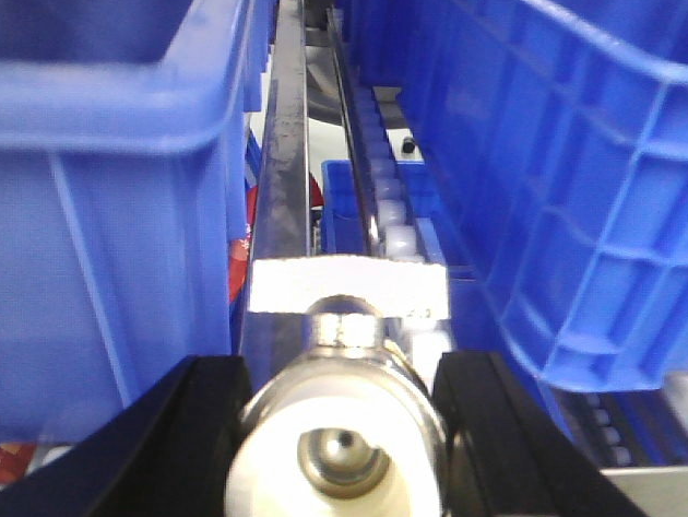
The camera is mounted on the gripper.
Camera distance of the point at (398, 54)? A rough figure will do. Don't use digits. sixty-two centimetres
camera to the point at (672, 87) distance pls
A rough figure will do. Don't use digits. nineteen centimetres
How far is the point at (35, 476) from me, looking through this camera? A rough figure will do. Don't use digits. seven centimetres
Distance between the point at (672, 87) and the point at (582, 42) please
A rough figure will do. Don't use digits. five centimetres
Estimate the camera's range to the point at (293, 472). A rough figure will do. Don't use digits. nine centimetres
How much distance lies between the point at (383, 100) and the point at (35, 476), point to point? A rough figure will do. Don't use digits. sixty-two centimetres
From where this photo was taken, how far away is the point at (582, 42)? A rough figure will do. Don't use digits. twenty-three centimetres
